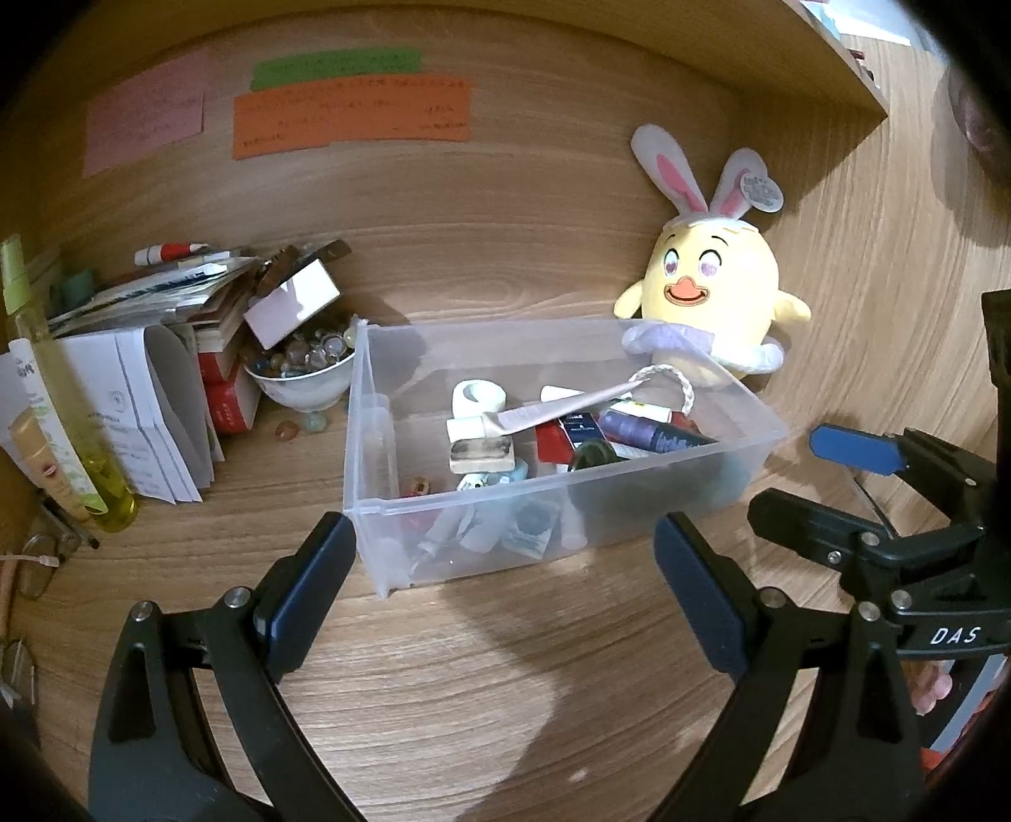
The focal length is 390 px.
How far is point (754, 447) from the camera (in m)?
0.200
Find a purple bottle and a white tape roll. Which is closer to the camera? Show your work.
Purple bottle: at (640, 432), depth ~ 23.9 cm
White tape roll: at (475, 398), depth ~ 30.0 cm
Comparison: 23.9 < 30.0
Answer: purple bottle
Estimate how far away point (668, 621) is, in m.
0.177
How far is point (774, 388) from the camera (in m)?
0.368
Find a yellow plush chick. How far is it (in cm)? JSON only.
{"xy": [711, 278], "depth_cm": 30.3}
